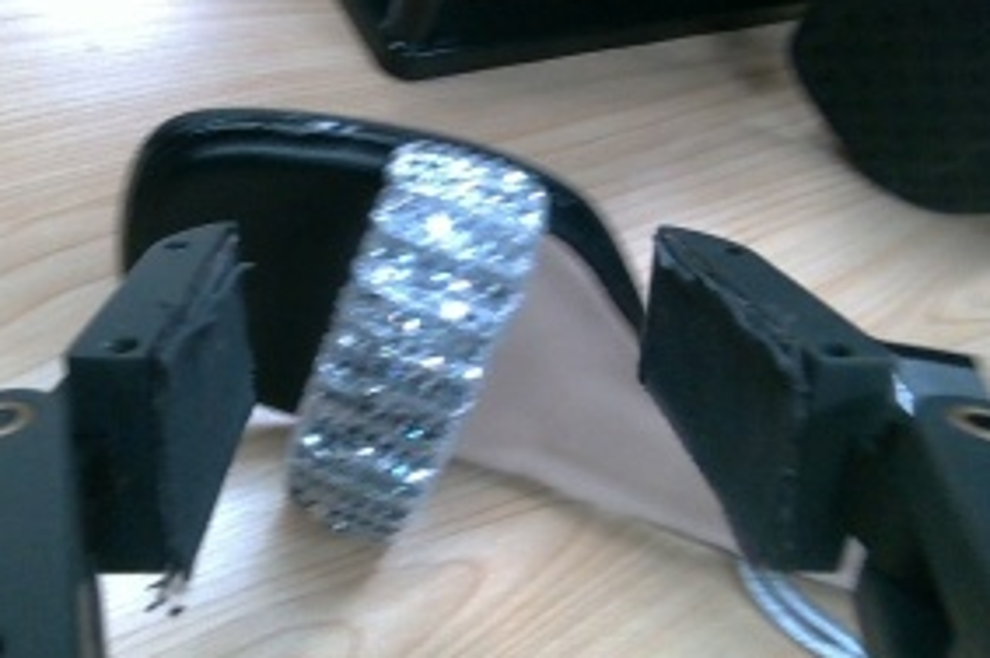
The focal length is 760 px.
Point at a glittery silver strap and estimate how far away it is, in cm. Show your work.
Location: (432, 295)
Endpoints: (336, 315), (481, 368)
Size in pixels = √((481 - 336)² + (368 - 315)²) = 154 px
True size ≈ 2.8 cm
Depth = focal length × true size / size in pixels = 760 × 2.8 / 154 = 13.8 cm
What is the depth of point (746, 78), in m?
0.353
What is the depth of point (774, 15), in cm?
38.0
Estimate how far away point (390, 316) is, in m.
0.135
